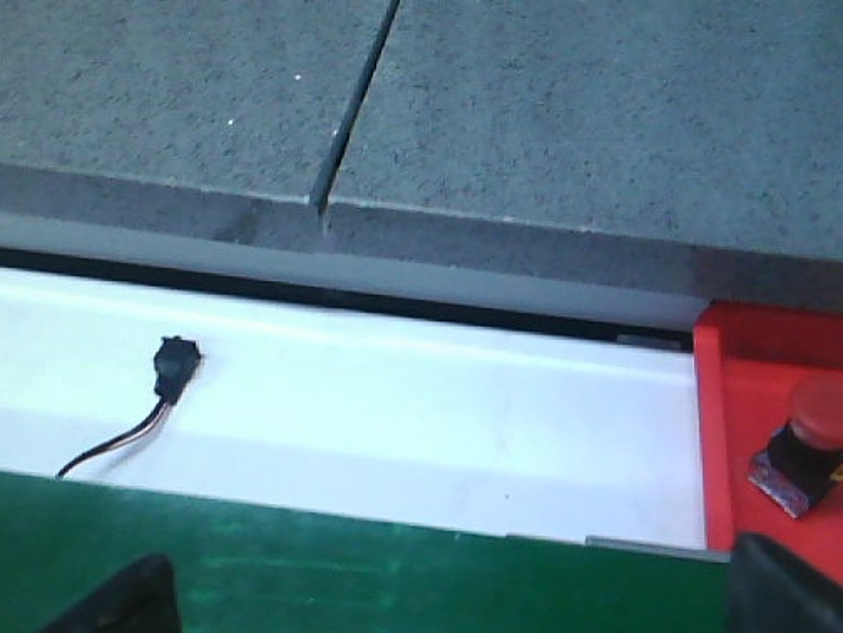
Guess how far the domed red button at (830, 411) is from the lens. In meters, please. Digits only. 0.378
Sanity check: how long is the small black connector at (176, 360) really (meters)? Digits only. 0.035
